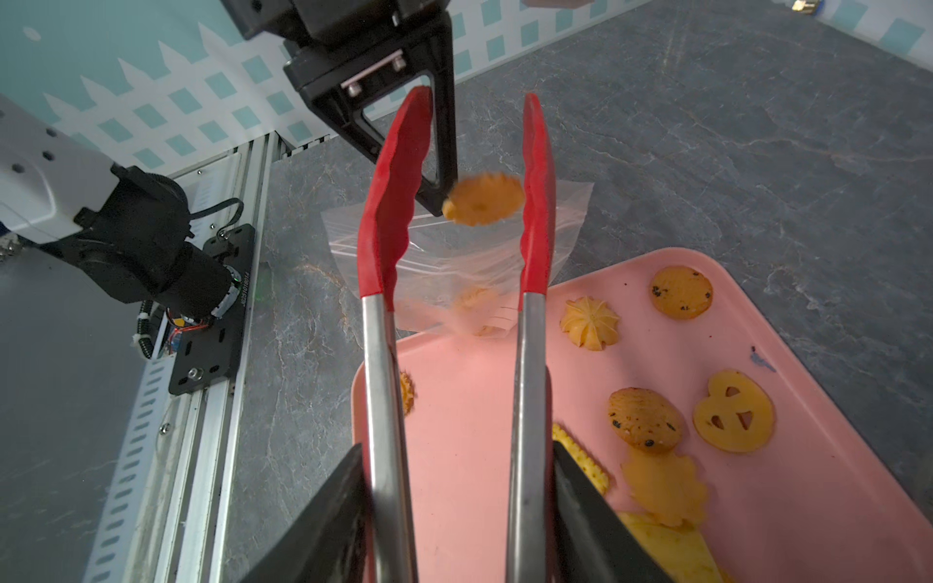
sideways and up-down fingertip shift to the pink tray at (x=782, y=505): 7.2 inches to the right, 3.9 inches down
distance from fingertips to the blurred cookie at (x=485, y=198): 4.9 inches
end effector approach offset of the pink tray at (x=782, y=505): 2.0 inches
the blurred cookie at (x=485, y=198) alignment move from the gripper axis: 0.5 inches to the right, 1.8 inches up
